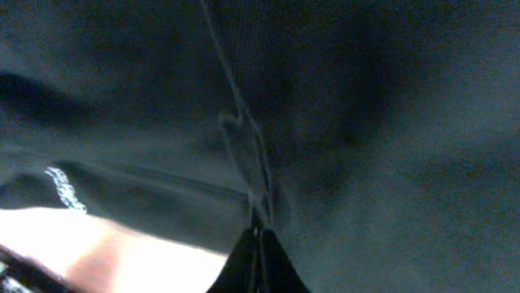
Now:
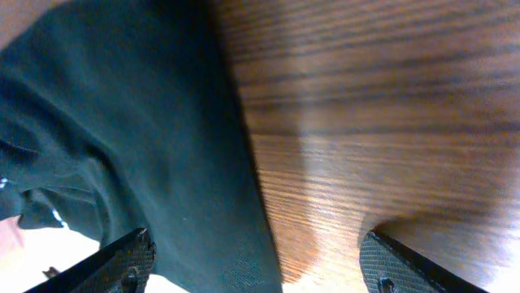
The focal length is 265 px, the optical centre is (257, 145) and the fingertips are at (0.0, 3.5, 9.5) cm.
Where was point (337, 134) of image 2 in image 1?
out of view
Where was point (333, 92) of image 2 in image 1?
out of view
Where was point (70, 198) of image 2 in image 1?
[113, 178]
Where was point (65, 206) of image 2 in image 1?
[97, 186]
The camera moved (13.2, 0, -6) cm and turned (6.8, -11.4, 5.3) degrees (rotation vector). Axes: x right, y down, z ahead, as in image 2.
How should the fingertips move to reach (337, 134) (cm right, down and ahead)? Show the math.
Same point in image 1: out of view, so can't triangulate
Depth ≈ 9.0 cm
Right of the camera = (x − centre x) × depth / focal length = (337 − 257) × 9.0 / 265 = 2.7 cm
Down from the camera = (y − centre y) × depth / focal length = (134 − 145) × 9.0 / 265 = -0.4 cm
Offset = (right, down, depth) − fingertips = (2.7, -0.4, 9.0) − (0.0, 3.5, 9.5) = (2.7, -3.9, -0.5) cm
Between the fingers? no
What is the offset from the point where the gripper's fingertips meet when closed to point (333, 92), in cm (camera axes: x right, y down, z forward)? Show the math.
Same point in image 1: out of view, so can't triangulate
Depth ≈ 8.6 cm
Right of the camera = (x − centre x) × depth / focal length = (333 − 257) × 8.6 / 265 = 2.5 cm
Down from the camera = (y − centre y) × depth / focal length = (92 − 145) × 8.6 / 265 = -1.7 cm
Offset = (right, down, depth) − fingertips = (2.5, -1.7, 8.6) − (0.0, 3.5, 9.5) = (2.5, -5.2, -0.9) cm
Between the fingers? no
